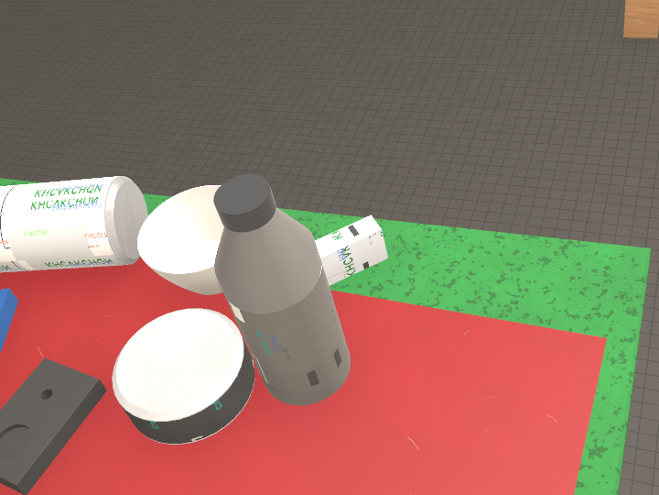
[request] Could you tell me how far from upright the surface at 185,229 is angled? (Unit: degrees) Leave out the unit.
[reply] 26
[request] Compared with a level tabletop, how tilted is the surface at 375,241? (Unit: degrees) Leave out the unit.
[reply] 90
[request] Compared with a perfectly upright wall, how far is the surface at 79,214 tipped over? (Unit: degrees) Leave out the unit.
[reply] 55
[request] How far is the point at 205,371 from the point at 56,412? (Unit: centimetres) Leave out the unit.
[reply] 11
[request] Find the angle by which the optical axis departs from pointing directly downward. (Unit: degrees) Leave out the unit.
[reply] 45
